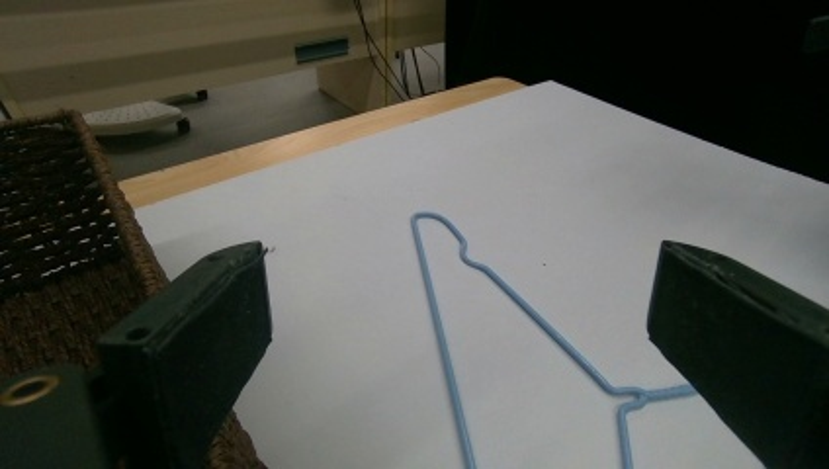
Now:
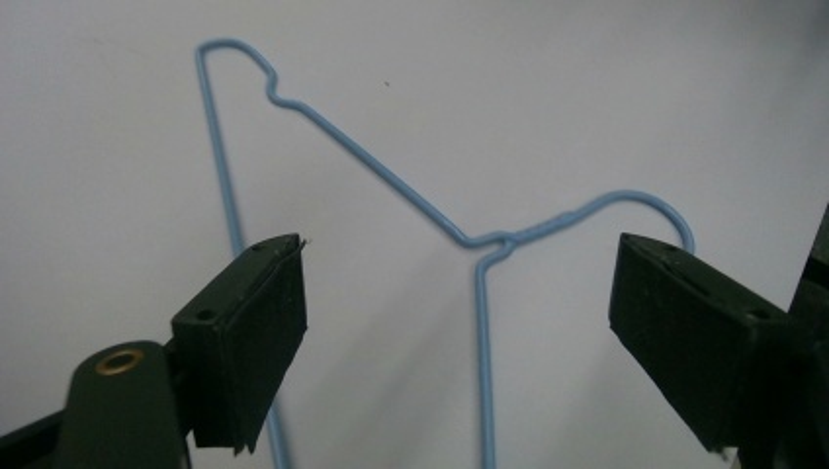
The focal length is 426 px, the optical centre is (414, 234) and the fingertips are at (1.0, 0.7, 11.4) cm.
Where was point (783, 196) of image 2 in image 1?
out of view
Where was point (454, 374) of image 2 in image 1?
out of view
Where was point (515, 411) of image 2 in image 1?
out of view
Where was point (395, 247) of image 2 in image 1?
[557, 383]
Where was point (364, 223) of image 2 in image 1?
[534, 364]
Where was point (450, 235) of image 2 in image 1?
[597, 382]
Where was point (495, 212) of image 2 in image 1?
[632, 371]
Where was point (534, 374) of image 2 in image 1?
out of view
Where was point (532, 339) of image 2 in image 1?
out of view
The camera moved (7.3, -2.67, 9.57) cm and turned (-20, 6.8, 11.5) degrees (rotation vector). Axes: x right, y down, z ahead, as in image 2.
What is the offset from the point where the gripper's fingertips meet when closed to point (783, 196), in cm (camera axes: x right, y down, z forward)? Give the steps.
In image 1: out of view, so can't triangulate
Estimated depth ≈ 21.0 cm
Right of the camera ≈ 18.4 cm
Down from the camera ≈ -1.9 cm
From the fingertips = (right, down, depth) - fingertips = (18.4, -1.9, 21.0) - (1.0, 0.7, 11.4) = (17.4, -2.6, 9.6) cm
Between the fingers? no
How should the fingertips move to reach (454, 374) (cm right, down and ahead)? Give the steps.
In image 1: out of view, so can't triangulate
Estimated depth ≈ 16.8 cm
Right of the camera = (x - centre x) * depth / focal length = (454 - 414) * 16.8 / 426 = 1.6 cm
Down from the camera = (y - centre y) * depth / focal length = (374 - 234) * 16.8 / 426 = 5.5 cm
From the fingertips = (right, down, depth) - fingertips = (1.6, 5.5, 16.8) - (1.0, 0.7, 11.4) = (0.6, 4.8, 5.4) cm
Between the fingers? no
